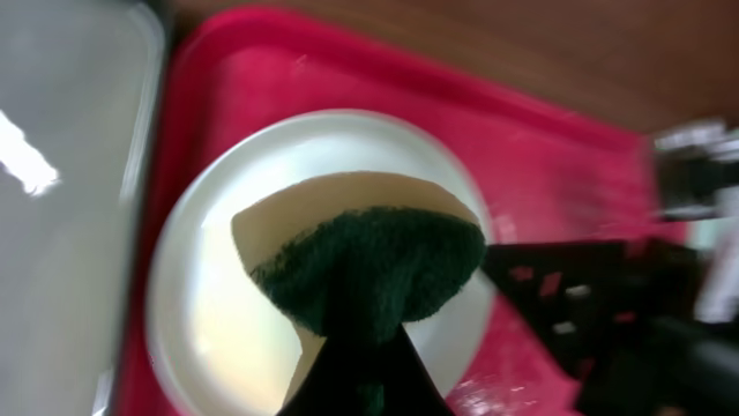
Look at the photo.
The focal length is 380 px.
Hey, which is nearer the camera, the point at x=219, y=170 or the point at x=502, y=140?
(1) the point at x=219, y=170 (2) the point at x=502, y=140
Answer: 1
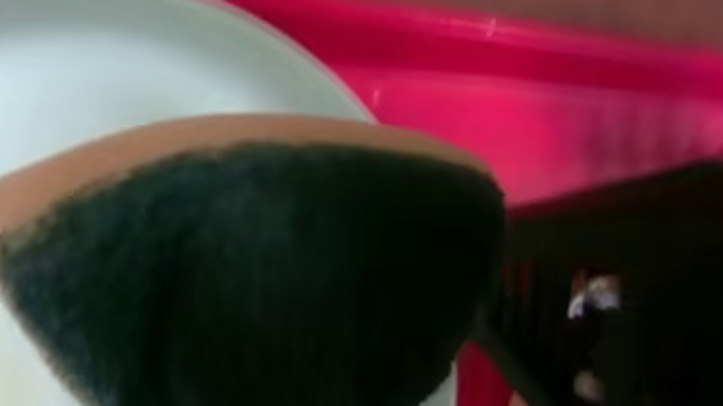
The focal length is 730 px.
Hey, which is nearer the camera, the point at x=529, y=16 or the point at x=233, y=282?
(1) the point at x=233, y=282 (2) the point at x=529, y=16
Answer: 1
